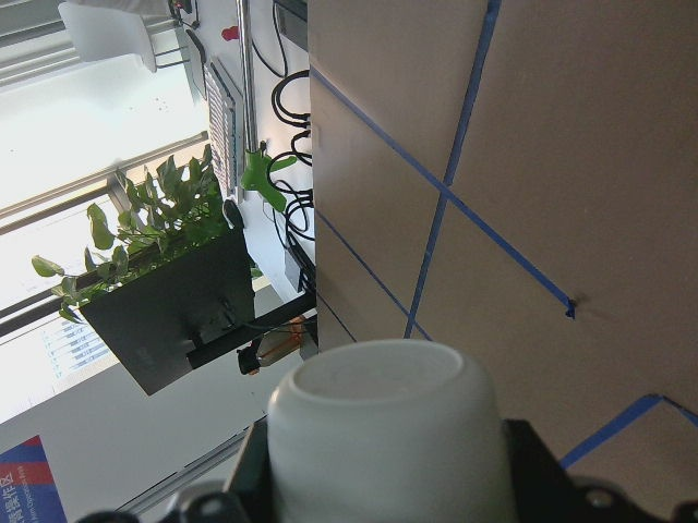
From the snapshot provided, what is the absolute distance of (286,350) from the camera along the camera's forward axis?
138.9 centimetres

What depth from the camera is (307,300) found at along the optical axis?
3.827 feet

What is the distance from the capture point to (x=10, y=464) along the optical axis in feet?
7.300

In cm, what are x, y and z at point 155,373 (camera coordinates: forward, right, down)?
(115.7, -44.7, 25.5)

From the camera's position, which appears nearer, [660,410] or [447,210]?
[660,410]

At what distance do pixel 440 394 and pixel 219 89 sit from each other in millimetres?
1064

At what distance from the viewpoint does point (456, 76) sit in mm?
401

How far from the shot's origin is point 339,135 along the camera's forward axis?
0.608 metres

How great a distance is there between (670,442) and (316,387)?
0.383m

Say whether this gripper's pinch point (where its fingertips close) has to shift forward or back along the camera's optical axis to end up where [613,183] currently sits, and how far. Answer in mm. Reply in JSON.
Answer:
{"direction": "forward", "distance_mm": 166}

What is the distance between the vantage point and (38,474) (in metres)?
2.204

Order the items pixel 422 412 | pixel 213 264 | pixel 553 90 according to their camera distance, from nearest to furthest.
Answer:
pixel 422 412, pixel 553 90, pixel 213 264

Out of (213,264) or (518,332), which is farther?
(213,264)

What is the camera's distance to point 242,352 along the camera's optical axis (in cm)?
135.6

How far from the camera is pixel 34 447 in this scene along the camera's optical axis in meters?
2.271

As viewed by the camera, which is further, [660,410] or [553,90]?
[660,410]

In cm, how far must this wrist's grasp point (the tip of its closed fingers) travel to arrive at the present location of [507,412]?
45.9

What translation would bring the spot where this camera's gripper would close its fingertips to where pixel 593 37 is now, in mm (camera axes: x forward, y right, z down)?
(133, 129, -188)

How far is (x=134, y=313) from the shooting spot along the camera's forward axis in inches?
37.22

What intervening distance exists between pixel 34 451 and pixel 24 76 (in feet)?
6.961

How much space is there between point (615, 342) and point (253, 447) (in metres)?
0.341

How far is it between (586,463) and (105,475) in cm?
228.1

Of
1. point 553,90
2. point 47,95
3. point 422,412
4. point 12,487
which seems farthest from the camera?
point 47,95

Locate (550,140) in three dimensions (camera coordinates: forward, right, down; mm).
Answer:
(352, 138, -85)

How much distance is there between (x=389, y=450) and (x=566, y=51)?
295mm

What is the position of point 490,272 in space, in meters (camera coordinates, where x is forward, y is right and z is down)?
(0.481, 0.132, 0.011)

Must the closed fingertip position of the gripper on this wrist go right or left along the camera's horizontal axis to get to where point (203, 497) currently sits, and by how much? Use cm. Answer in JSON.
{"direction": "left", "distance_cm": 4.3}
